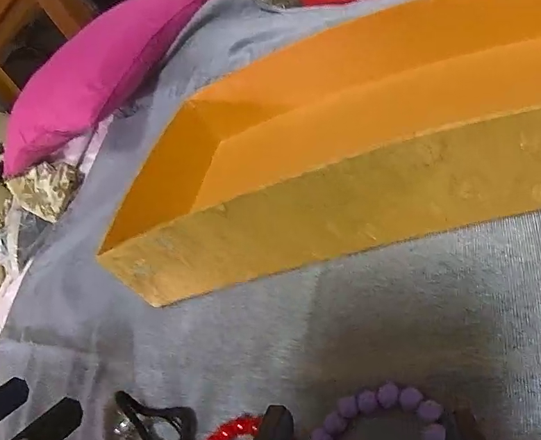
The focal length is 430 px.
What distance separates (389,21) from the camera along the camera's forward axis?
0.31 meters

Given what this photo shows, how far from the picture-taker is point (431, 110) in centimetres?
28.1

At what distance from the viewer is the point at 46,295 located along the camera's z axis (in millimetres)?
473

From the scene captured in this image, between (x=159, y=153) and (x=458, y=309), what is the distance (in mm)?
278

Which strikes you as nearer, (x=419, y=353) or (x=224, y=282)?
(x=419, y=353)

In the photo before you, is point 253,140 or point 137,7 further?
point 137,7

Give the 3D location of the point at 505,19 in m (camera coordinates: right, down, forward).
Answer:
(0.175, -0.174, 0.282)

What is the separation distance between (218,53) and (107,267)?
429 millimetres

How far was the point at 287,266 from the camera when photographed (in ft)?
0.81

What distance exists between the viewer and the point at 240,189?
34.6cm

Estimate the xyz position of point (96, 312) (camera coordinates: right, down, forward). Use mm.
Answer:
(-165, 77, 368)

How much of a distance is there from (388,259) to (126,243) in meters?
0.16

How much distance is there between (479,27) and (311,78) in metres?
0.15

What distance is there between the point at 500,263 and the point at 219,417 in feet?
0.53

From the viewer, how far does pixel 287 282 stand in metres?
0.24

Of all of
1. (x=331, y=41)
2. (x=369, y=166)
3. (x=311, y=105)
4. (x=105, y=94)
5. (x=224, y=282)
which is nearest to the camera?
(x=369, y=166)

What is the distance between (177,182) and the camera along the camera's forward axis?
37.0 cm

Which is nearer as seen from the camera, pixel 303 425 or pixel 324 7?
pixel 303 425

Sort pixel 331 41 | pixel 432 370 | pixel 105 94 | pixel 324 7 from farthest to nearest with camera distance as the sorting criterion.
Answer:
1. pixel 324 7
2. pixel 105 94
3. pixel 331 41
4. pixel 432 370

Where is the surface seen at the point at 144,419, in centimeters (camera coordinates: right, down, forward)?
(-8.4, 11.8, 23.8)

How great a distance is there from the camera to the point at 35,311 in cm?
47.2

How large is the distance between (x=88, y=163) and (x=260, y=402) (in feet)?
2.21

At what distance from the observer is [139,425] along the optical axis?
227mm
